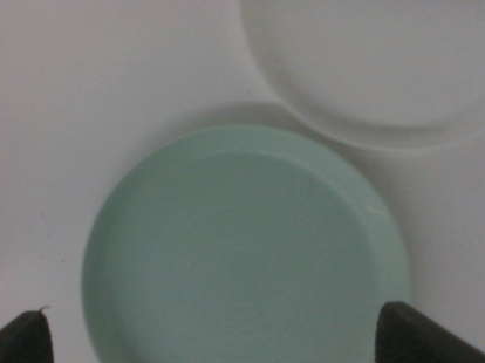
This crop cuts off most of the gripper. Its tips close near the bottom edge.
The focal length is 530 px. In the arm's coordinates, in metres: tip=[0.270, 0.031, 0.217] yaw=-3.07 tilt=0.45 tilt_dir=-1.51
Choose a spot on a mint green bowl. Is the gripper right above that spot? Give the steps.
Mint green bowl: at (246, 273)
Where the gripper would land: (205, 292)
Gap right in the picture: about 0.025 m
Gap up in the picture: about 0.010 m
Picture right, in the arm's axes = (cos(yaw), sin(yaw)) = (cos(-3.07), sin(-3.07)) = (-0.997, -0.072)
Picture up, in the arm's axes = (-sin(yaw), cos(yaw)) = (0.072, -0.997)
Move = gap right * picture right + gap up * picture up = 0.025 * (-0.997, -0.072) + 0.010 * (0.072, -0.997) = (-0.024, -0.012) m
Target = tip + move = (0.270, 0.031) + (-0.024, -0.012) = (0.246, 0.019) m
Length of the move = sqrt((-0.024)^2 + (-0.012)^2) = 0.027 m
Lined up (within 0.02 m)? 0.027 >= 0.02, so no
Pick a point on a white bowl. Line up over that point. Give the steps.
White bowl: at (403, 64)
Where the gripper would land: (205, 292)
Gap right in the picture: about 0.126 m
Gap up in the picture: about 0.135 m
Picture right, in the arm's axes = (cos(yaw), sin(yaw)) = (cos(-3.07), sin(-3.07)) = (-0.997, -0.072)
Picture up, in the arm's axes = (-sin(yaw), cos(yaw)) = (0.072, -0.997)
Move = gap right * picture right + gap up * picture up = 0.126 * (-0.997, -0.072) + 0.135 * (0.072, -0.997) = (-0.116, -0.144) m
Target = tip + move = (0.270, 0.031) + (-0.116, -0.144) = (0.154, -0.113) m
Length of the move = sqrt((-0.116)^2 + (-0.144)^2) = 0.185 m
Lined up before the move (within 0.02 m)? 0.185 >= 0.02, so no
